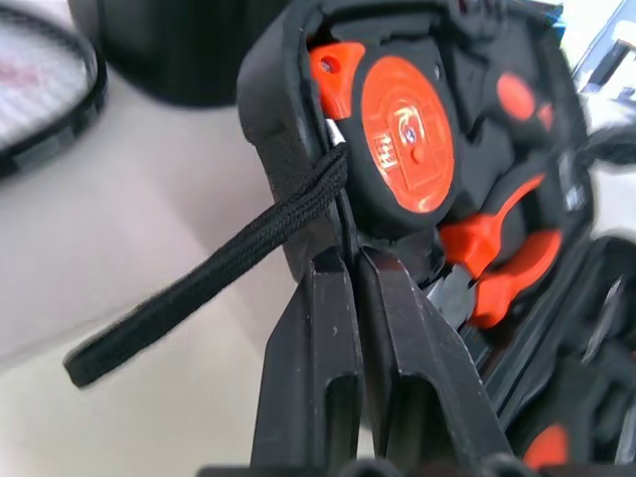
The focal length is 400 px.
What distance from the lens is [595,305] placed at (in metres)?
0.184

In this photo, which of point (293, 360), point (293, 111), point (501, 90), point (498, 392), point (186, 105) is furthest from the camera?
point (186, 105)

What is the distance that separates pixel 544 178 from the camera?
19.2 cm

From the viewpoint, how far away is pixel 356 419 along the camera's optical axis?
6.1 cm

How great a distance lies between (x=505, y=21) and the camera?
18.0 cm

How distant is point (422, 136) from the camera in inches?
4.67

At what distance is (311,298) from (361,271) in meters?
0.021

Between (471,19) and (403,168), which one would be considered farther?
(471,19)

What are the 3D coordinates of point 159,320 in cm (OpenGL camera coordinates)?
(-2.8, -1.4, -6.9)

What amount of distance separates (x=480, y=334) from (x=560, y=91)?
0.482 feet

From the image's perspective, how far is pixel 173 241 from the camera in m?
0.189

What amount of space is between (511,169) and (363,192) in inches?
4.22

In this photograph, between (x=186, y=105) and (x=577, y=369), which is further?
(x=186, y=105)

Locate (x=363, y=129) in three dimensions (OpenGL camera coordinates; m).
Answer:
(0.012, 0.028, -0.102)

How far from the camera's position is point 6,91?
238mm

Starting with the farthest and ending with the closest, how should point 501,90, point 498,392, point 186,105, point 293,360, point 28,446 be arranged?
point 186,105 > point 501,90 > point 498,392 > point 28,446 > point 293,360

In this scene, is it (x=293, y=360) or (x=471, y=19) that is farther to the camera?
(x=471, y=19)

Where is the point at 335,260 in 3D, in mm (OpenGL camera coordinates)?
(4, -5, -88)

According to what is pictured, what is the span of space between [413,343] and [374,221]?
4.7 centimetres

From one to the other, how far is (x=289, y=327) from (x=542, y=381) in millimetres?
128

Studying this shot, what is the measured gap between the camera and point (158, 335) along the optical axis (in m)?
0.069

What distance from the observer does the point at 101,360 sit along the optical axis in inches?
2.55

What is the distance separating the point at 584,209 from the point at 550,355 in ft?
0.319
